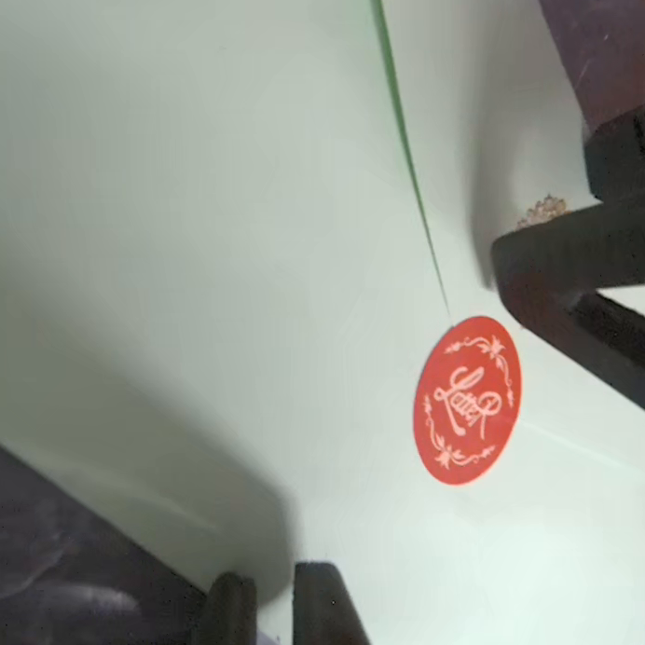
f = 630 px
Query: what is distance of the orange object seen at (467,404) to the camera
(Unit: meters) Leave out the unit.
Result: 0.115
